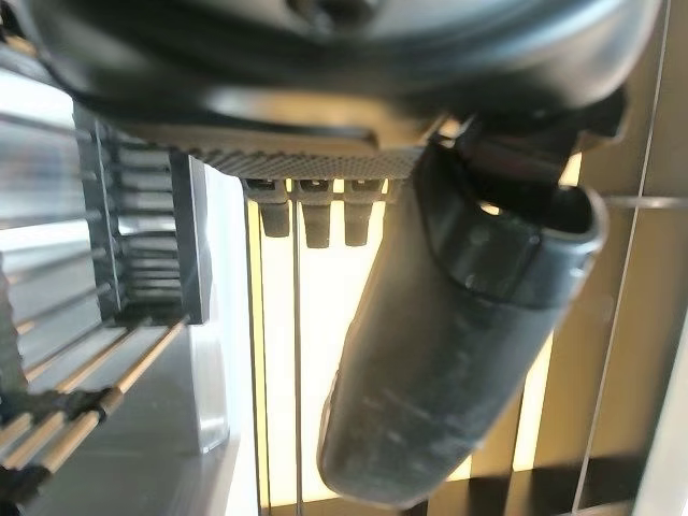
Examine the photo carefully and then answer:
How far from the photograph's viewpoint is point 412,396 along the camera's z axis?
0.203ft

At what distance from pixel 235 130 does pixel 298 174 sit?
0.039 m

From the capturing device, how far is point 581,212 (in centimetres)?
5.3

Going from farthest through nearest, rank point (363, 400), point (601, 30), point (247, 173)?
point (247, 173)
point (363, 400)
point (601, 30)

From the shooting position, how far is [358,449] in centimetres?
7.3

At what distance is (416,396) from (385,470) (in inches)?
0.94

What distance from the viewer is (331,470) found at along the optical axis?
0.265 ft

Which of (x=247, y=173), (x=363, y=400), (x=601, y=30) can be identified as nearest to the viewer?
(x=601, y=30)

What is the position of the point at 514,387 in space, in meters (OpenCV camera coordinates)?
(0.029, 0.022, 0.061)

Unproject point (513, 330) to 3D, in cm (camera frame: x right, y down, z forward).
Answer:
(2.5, 1.0, 5.2)

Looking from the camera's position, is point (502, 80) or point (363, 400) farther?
point (363, 400)

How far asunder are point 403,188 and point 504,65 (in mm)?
24

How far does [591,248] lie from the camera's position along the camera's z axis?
0.049 m

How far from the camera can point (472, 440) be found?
0.216 ft

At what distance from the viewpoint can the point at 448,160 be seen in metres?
0.054

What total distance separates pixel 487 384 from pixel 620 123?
0.155 ft

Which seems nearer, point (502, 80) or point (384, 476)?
point (502, 80)

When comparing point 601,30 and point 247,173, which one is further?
point 247,173

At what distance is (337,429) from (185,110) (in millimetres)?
71

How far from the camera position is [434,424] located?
0.064m

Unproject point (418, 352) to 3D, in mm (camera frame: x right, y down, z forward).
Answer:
(11, 14, 58)

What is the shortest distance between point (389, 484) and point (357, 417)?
20mm

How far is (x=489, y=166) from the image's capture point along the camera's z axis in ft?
0.180
